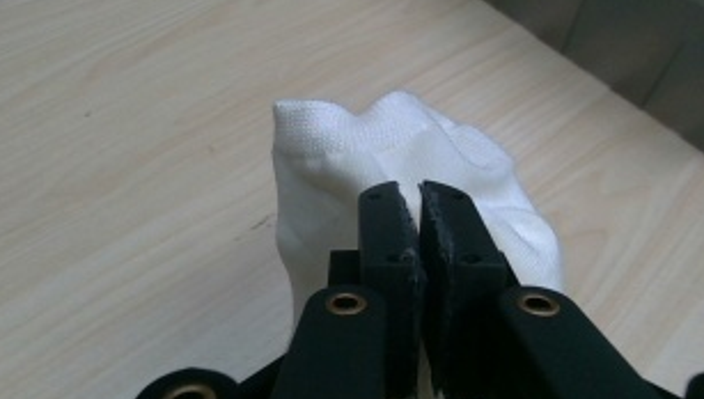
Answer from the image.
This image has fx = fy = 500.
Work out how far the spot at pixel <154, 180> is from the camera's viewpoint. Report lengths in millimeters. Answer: 246 mm, roughly.
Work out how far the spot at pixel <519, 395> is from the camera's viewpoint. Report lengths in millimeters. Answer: 68 mm, roughly.
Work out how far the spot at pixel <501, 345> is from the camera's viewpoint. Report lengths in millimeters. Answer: 71 mm, roughly.
